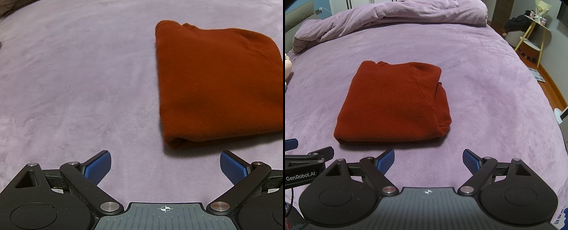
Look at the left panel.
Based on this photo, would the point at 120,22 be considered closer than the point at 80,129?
No

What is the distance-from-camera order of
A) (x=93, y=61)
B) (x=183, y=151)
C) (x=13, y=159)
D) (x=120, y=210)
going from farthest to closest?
1. (x=93, y=61)
2. (x=13, y=159)
3. (x=183, y=151)
4. (x=120, y=210)

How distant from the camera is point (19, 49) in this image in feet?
1.546

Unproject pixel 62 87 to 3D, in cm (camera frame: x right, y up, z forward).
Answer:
(-15.6, 5.2, 34.0)

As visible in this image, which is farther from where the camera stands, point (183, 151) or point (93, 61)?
point (93, 61)

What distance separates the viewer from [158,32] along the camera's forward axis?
0.327 meters

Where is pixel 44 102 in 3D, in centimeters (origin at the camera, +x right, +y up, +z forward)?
(-18.9, 2.3, 32.7)

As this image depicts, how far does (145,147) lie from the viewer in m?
0.250

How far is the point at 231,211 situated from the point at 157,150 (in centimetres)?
18.9

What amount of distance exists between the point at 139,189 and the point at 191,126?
10.2 centimetres

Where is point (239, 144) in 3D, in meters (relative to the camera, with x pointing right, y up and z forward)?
(0.132, -0.042, 0.227)

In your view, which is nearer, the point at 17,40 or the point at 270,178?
the point at 270,178

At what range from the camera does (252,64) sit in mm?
240

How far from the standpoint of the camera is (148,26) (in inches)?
16.17

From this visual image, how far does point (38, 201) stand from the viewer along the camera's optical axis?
0.211 feet

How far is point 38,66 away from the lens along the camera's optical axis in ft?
1.293

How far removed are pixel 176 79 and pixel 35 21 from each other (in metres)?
0.646

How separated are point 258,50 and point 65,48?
0.425 meters

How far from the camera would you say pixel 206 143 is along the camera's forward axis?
238mm

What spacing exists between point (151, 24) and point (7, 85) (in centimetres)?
39.6

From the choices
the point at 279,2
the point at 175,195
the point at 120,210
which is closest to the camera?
the point at 120,210

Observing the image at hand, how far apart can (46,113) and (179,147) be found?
0.239 m

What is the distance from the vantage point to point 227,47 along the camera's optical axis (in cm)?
27.1
